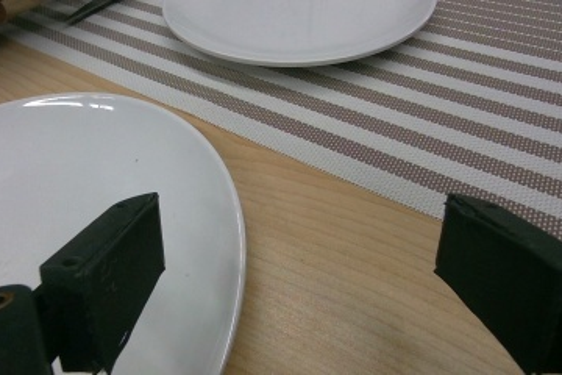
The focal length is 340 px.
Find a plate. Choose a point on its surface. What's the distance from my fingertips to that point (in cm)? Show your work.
Where the fingertips would meet: at (297, 212), depth ≈ 11.2 cm
Plate: at (280, 33), depth ≈ 24.2 cm
Forward = object depth − fingertip depth = 24.2 − 11.2 = 13.0 cm
Right of the fingertips ≈ -0.2 cm
Down from the fingertips ≈ -11.9 cm
Total distance = √(forward² + right² + down²) = √(13.0² + (-0.2)² + (-11.9)²) = 17.6 cm
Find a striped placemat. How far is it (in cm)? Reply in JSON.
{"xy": [462, 113], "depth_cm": 18.9}
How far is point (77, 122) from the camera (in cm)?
17.8
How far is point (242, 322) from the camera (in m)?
0.13
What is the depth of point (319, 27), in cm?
24.4
